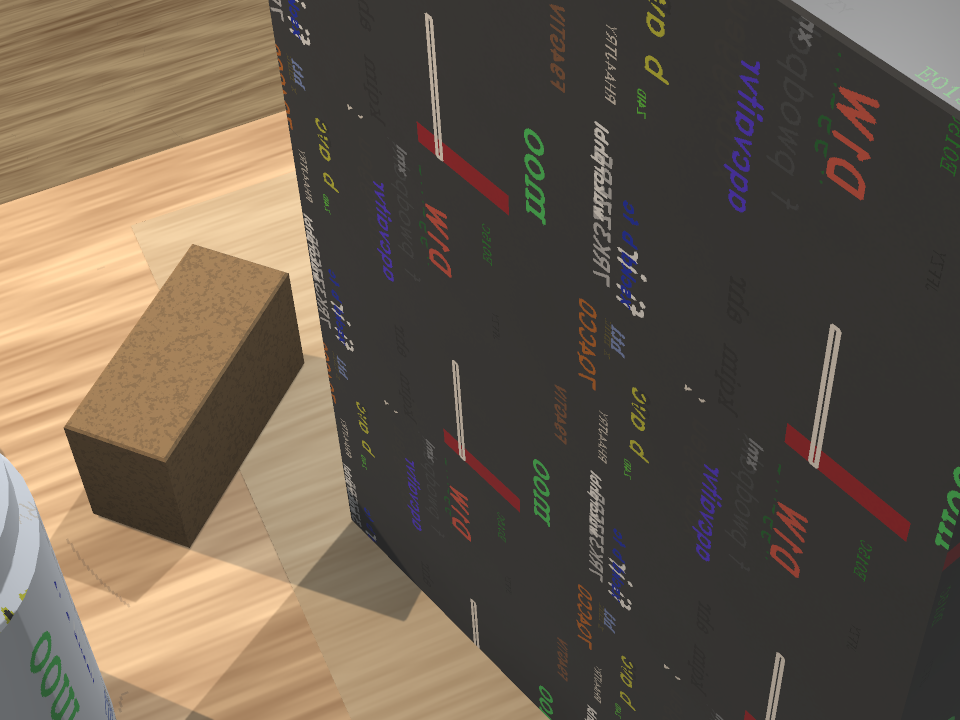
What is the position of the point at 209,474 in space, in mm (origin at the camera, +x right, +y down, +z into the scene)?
(-84, 36, 586)

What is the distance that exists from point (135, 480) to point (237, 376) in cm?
4.5

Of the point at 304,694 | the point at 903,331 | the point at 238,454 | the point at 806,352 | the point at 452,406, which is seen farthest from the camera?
the point at 238,454

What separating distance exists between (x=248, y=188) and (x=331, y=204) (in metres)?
0.23

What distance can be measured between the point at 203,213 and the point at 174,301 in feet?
0.31

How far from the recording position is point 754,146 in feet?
1.02

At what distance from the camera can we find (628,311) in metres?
0.37

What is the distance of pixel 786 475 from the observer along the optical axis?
36.0cm

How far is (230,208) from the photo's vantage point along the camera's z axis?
0.68 m

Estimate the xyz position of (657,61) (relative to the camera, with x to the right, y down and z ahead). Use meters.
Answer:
(0.030, -0.050, 0.319)

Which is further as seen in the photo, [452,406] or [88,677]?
[88,677]

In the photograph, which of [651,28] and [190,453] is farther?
[190,453]

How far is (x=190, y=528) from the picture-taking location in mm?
584

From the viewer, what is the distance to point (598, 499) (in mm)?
435

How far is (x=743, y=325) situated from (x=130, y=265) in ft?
1.20

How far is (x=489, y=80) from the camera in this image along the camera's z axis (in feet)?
1.21

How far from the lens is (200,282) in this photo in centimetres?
59.6
